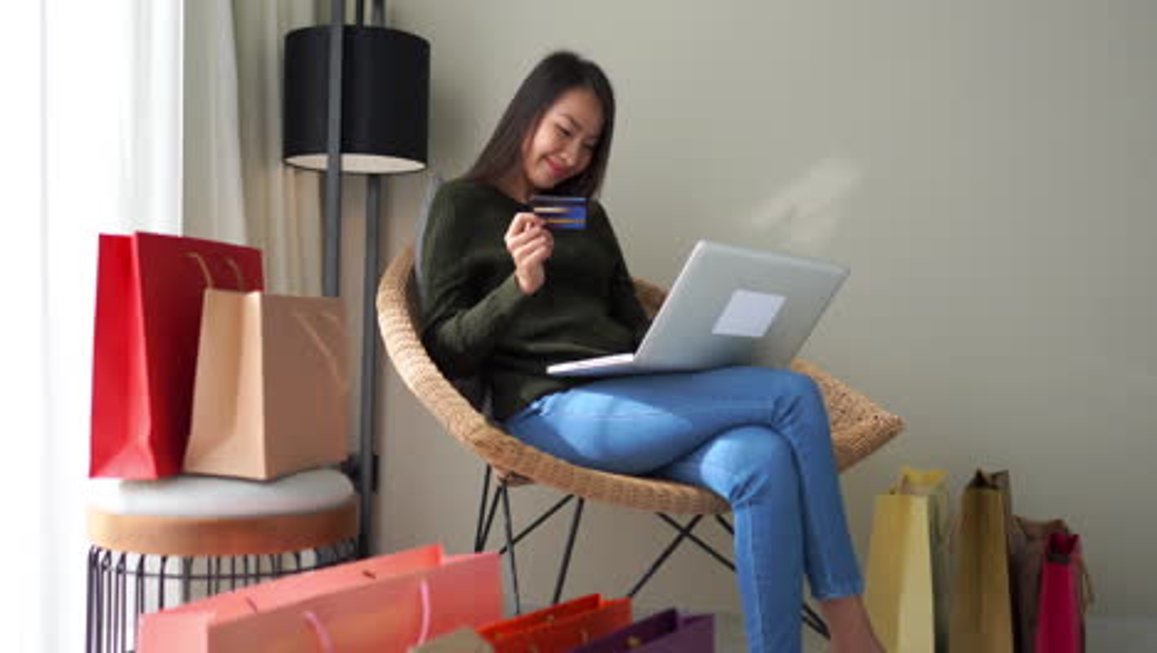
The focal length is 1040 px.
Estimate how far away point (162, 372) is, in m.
1.391
